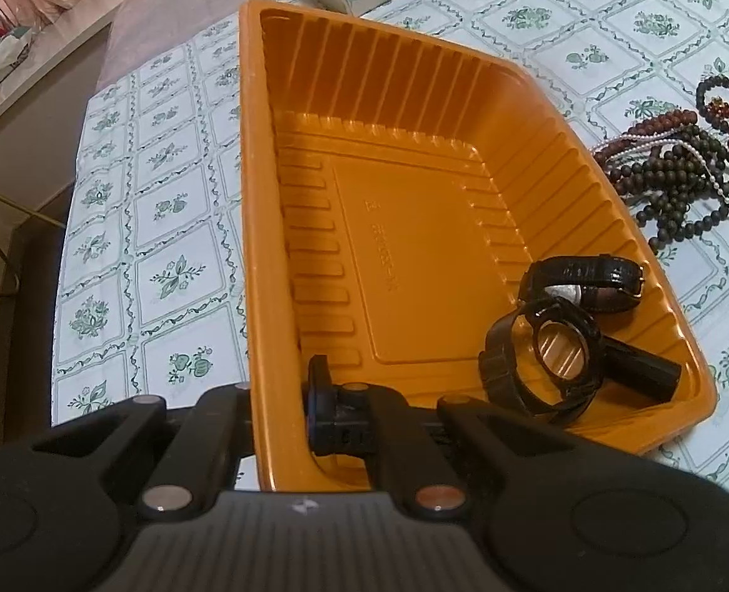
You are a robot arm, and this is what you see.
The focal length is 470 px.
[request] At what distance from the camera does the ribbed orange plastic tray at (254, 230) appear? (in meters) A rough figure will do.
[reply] Close to 0.14 meters.
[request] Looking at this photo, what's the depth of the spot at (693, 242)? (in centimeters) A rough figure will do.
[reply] Roughly 24 centimeters.
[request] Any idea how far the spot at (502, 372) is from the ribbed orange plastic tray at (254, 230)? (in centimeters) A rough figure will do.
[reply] It's about 12 centimeters.
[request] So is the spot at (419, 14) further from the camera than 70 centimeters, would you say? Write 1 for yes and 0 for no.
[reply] 0
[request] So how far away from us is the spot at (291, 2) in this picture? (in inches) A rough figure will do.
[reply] The spot at (291, 2) sits about 21 inches away.
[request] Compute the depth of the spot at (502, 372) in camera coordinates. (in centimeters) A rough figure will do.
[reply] Roughly 20 centimeters from the viewpoint.
